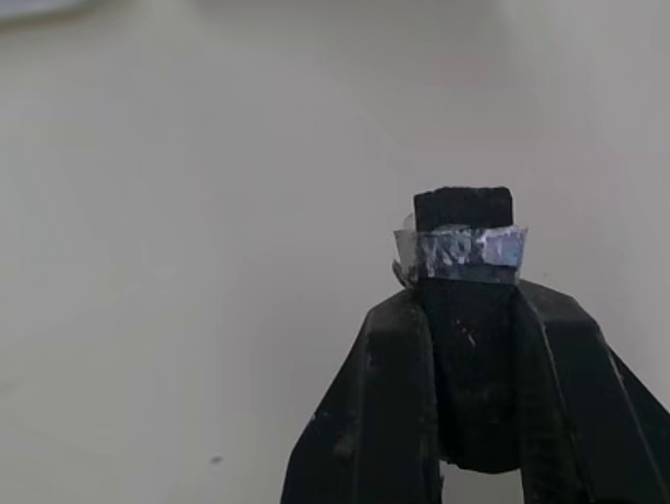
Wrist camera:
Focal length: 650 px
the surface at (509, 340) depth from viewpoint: 84 mm
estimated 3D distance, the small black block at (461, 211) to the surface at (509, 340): 20 mm
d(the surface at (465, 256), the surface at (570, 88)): 76 mm
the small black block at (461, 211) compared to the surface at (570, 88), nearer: The small black block at (461, 211)
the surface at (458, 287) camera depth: 87 mm
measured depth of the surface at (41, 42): 136 mm
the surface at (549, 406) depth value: 69 mm
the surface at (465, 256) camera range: 89 mm
